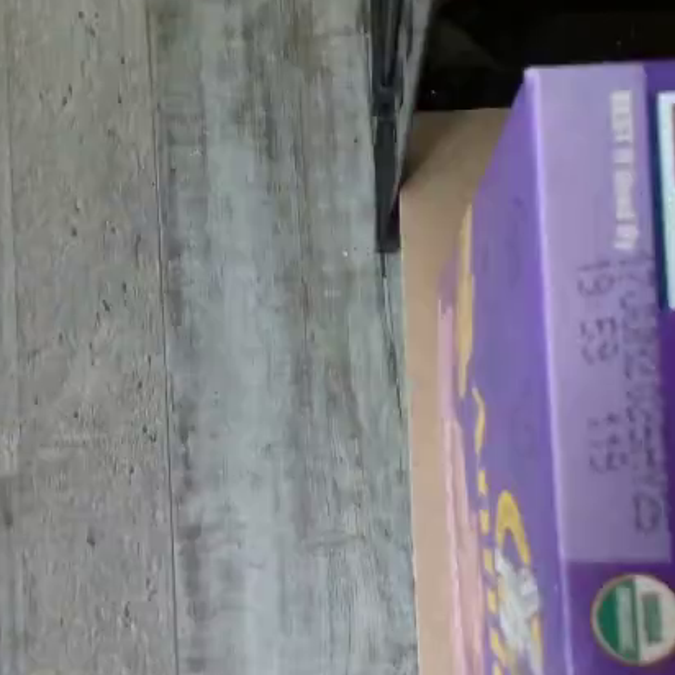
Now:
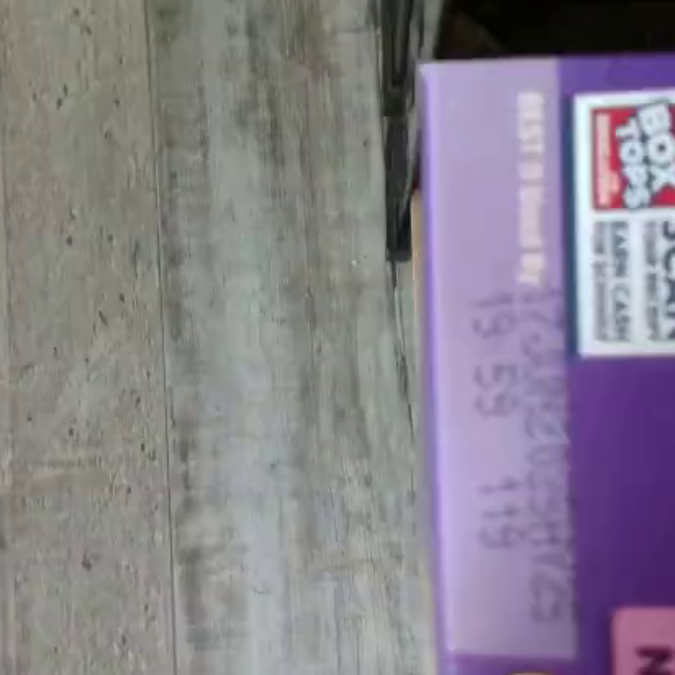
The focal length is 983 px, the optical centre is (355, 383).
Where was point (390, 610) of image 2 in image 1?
[380, 583]
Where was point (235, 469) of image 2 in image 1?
[232, 450]
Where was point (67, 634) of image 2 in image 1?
[73, 607]
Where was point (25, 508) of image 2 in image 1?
[32, 488]
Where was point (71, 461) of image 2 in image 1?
[76, 442]
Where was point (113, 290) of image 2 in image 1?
[116, 279]
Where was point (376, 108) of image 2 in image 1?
[366, 108]
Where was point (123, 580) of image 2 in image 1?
[126, 556]
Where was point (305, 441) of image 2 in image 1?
[299, 423]
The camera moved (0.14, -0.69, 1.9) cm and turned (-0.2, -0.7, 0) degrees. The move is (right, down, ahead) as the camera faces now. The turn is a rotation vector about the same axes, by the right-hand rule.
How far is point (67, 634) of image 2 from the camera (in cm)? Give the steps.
Match in image 1: (73, 607)
Lens distortion: small
With the camera's turn undone = (73, 607) rotated by (0.2, 0.7, 0) degrees = (86, 603)
Parallax in y = 603 - 634 = -31 px
Pixels from centre = 603 - 383 = 220 px
Depth = (focal length * move down - pixels from centre * move ahead) / parallax = (983 * (-0.69) - 220 * 1.9) / (-31) = (-678.27 - 418) / (-31) = -1096.27 / (-31) = 35.4 cm
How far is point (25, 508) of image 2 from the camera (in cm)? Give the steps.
Match in image 1: (32, 488)
Lens distortion: small
With the camera's turn undone = (32, 488) rotated by (0.2, 0.7, 0) degrees = (45, 484)
Parallax in y = 484 - 508 = -24 px
Pixels from centre = 484 - 383 = 101 px
Depth = (focal length * move down - pixels from centre * move ahead) / parallax = (983 * (-0.69) - 101 * 1.9) / (-24) = (-678.27 - 191.9) / (-24) = -870.17 / (-24) = 36.3 cm
